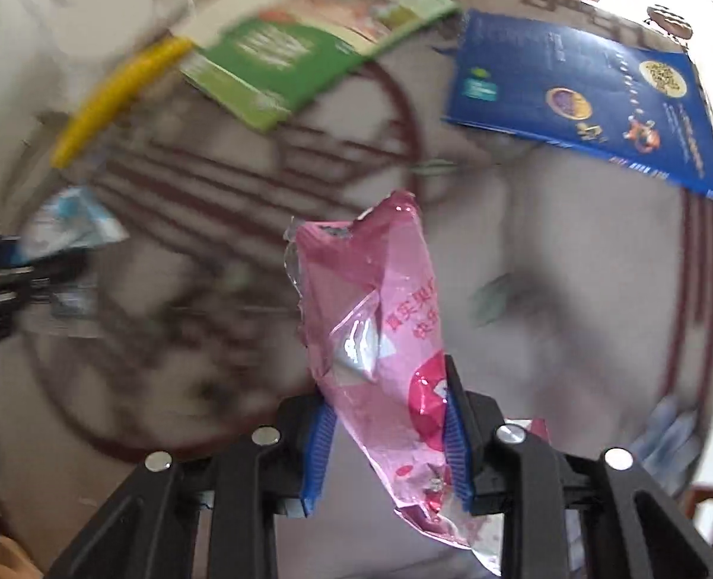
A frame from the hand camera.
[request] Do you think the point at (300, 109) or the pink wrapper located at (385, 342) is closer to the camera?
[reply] The pink wrapper located at (385, 342)
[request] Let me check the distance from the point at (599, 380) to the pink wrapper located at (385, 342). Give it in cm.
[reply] ~15.4 cm
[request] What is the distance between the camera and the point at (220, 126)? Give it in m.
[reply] ~0.281 m
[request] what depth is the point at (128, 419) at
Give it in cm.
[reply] ~20.9 cm
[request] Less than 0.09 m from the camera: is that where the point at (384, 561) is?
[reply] No
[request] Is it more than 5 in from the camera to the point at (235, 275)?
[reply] Yes
